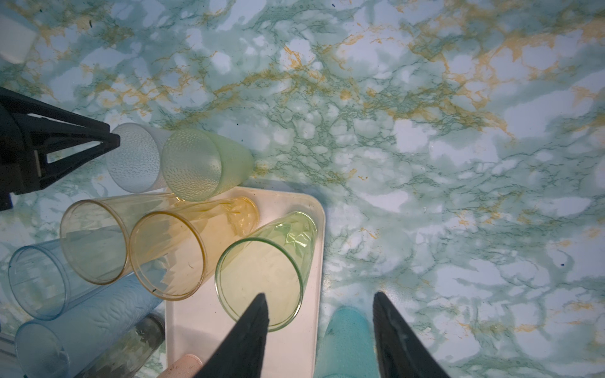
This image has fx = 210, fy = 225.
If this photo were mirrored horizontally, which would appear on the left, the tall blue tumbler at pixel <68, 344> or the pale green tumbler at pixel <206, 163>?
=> The pale green tumbler.
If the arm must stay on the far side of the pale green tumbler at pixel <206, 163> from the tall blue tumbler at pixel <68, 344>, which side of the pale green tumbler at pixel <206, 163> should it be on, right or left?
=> Right.
